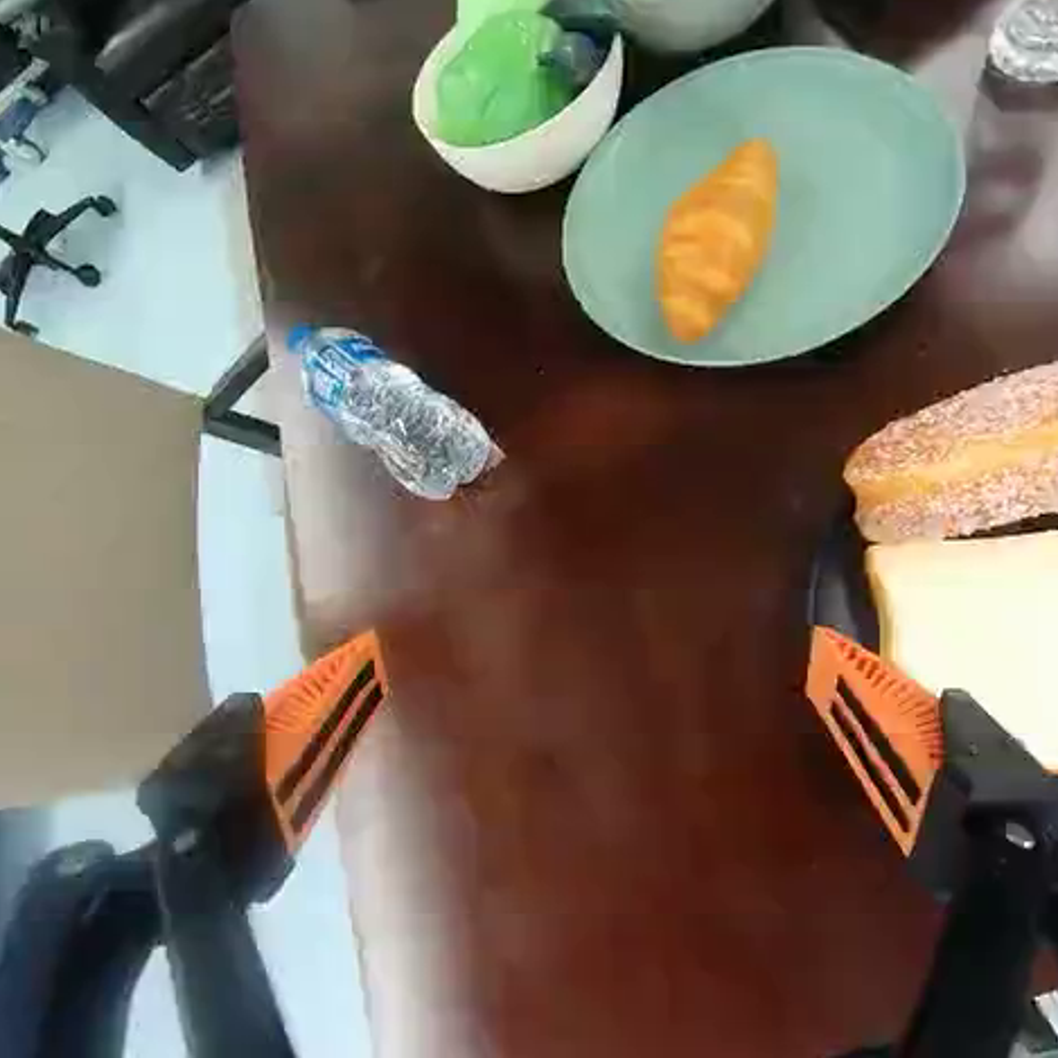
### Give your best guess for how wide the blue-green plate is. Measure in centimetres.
Roughly 25.4 centimeters

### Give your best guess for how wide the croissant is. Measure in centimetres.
Roughly 6.6 centimeters

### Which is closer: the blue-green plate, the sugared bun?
The sugared bun

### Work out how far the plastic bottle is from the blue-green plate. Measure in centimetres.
Roughly 35.0 centimeters

